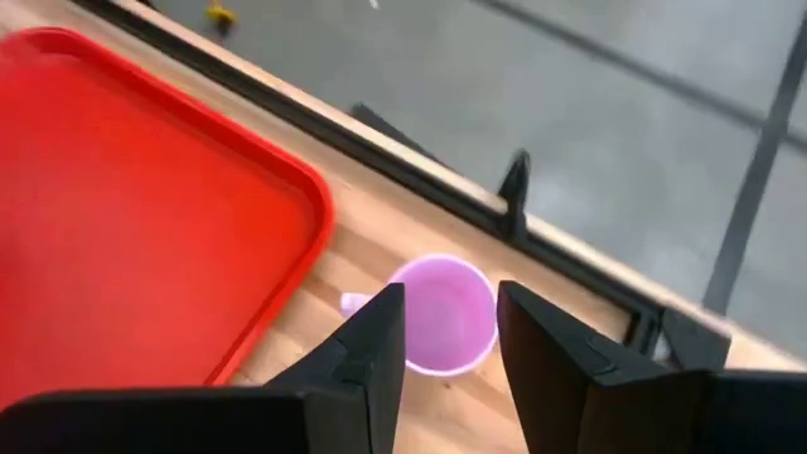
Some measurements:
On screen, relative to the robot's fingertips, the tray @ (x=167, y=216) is higher.
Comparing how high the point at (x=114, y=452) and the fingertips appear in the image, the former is lower.
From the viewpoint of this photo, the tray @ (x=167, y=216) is 41.1 centimetres away.
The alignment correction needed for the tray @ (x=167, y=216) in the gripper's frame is 25.8 centimetres to the left and 7.8 centimetres down.
